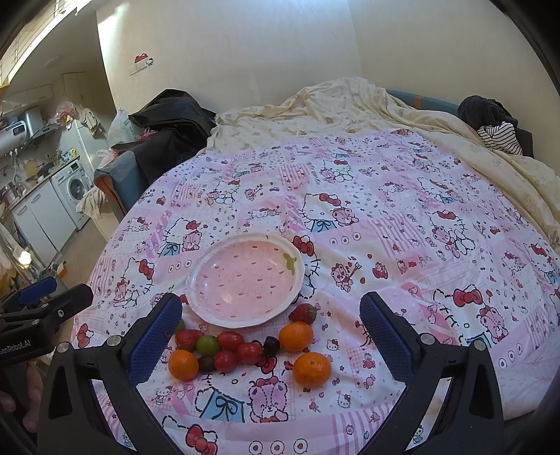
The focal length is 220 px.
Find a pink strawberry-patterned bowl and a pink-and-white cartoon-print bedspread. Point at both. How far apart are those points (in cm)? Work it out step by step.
Pink strawberry-patterned bowl: pixel (247, 278), depth ≈ 36.6 cm
Pink-and-white cartoon-print bedspread: pixel (384, 212), depth ≈ 39.9 cm
Gap across the image ≈ 29.6 cm
Depth gap = 39.9 - 36.6 = 3.3 cm
Straight-line distance = √(gap across the image² + depth gap²) = √(29.6² + 3.3²) = 29.8 cm
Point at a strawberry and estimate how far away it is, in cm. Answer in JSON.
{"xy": [306, 313], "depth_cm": 26.8}
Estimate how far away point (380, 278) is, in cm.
29.9
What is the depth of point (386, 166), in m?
0.554
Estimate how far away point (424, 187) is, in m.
0.443
